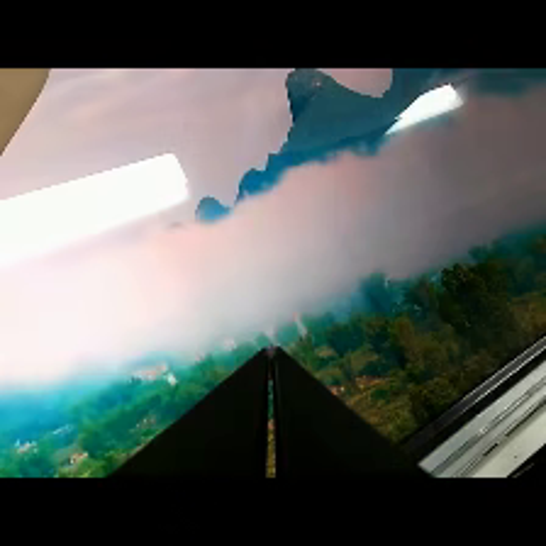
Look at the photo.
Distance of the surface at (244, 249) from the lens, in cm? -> ~56.1 centimeters
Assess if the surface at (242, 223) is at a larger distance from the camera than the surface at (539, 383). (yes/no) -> No
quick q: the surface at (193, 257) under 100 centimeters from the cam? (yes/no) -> Yes
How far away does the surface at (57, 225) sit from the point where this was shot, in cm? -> ~49.1 centimeters
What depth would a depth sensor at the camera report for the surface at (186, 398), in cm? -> ~49.7 centimeters
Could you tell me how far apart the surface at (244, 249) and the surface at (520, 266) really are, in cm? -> ~37.5 centimeters
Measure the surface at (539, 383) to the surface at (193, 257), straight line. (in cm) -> ~43.3 centimeters
